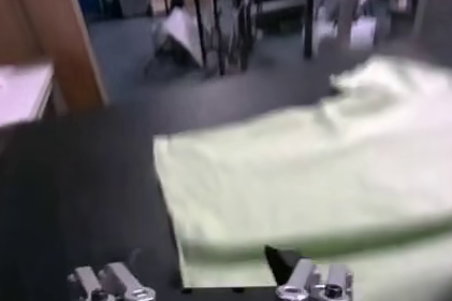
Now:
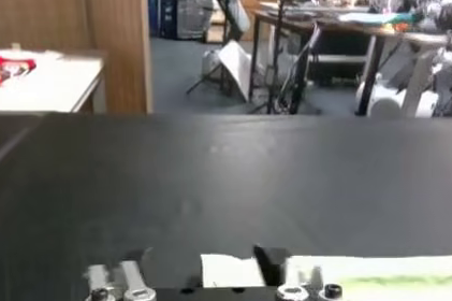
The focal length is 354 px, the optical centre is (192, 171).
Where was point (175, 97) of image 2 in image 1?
[133, 78]
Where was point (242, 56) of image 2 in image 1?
[187, 23]
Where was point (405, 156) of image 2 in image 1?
[299, 95]
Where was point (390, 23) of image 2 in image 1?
out of view
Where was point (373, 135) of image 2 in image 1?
[277, 84]
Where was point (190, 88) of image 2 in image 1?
[146, 66]
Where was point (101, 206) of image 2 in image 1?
[75, 184]
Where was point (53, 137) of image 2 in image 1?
[26, 143]
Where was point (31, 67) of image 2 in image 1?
out of view
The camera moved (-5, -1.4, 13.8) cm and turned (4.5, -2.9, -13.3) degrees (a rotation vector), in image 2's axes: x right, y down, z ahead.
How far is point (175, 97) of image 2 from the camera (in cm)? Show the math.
Same point in image 1: (133, 78)
Lens distortion: small
Corrected for the turn = (133, 78) rotated by (-4.5, 2.9, 13.3) degrees = (171, 99)
Shift in x = 171 - 175 = -4 px, too small to triangulate
Estimated depth ≈ 330.1 cm
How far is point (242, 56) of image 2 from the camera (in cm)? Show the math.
Same point in image 1: (187, 23)
Lens distortion: small
Corrected for the turn = (187, 23) rotated by (-4.5, 2.9, 13.3) degrees = (235, 59)
Shift in x = 235 - 242 = -7 px, too small to triangulate
Estimated depth ≈ 337.6 cm
